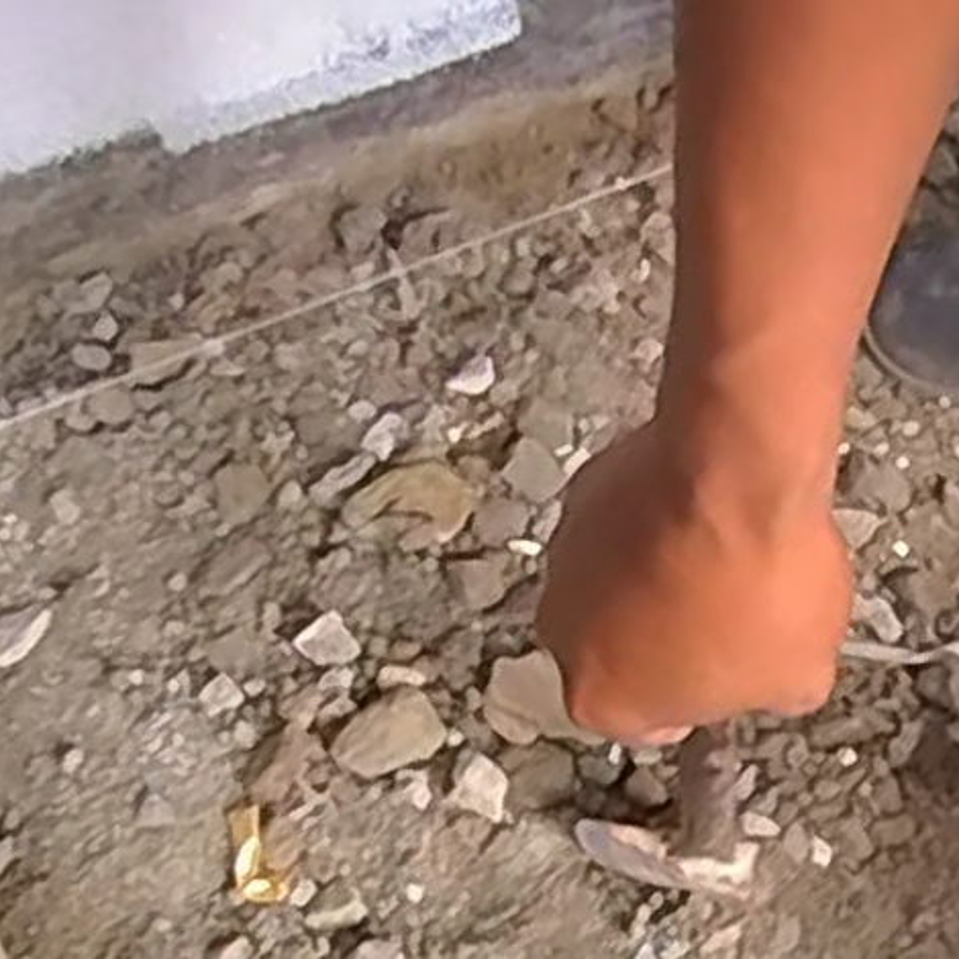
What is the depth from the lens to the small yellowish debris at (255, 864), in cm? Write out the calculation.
Edge pixels: (252, 803), (264, 904)
Physical size across the line of sight ≈ 4.3 cm
Size in the image = √((264 - 252)² + (904 - 803)²) = 102 px
Focal length ≈ 1460 px
Depth = focal length × physical size / size in the image = 1460 × 4.3 / 102 = 61.5 cm
